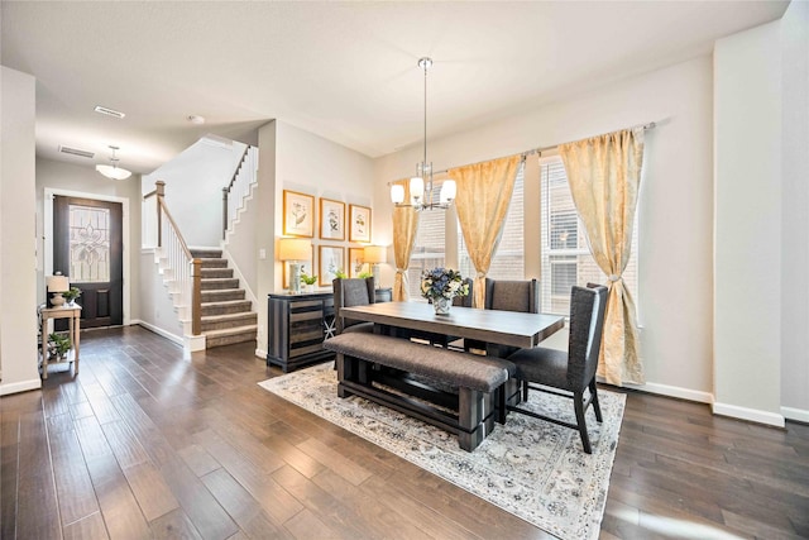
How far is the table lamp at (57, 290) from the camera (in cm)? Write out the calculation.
Opposite edges: (58, 273), (58, 307)
True size ≈ 37.3 cm
Size in pixels = 307 - 273 = 34 px
Focal length ≈ 320 px
Depth = focal length · true size / size in pixels = 320 · 37.3 / 34 = 351.1 cm
